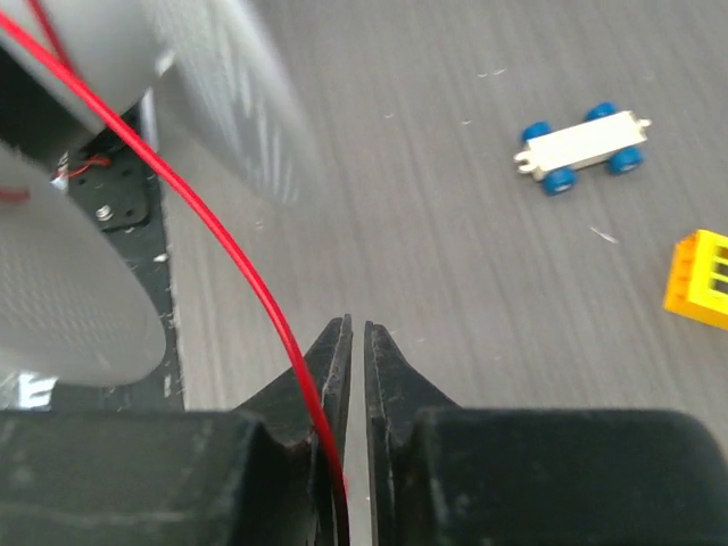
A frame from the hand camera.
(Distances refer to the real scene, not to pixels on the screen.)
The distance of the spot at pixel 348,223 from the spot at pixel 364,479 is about 0.208 m.
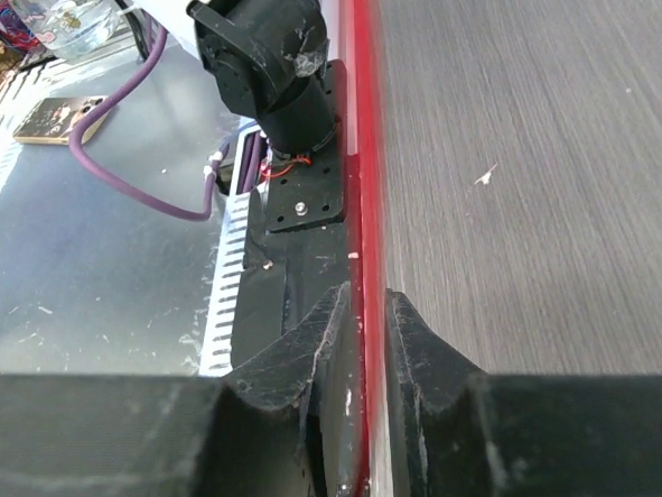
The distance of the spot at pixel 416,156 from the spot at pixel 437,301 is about 0.133 m.
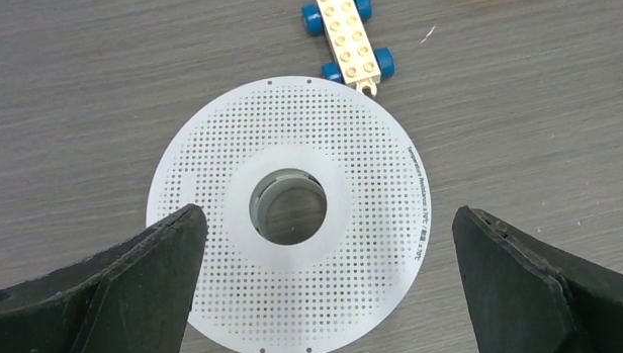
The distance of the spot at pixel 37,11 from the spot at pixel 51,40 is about 0.039 m.
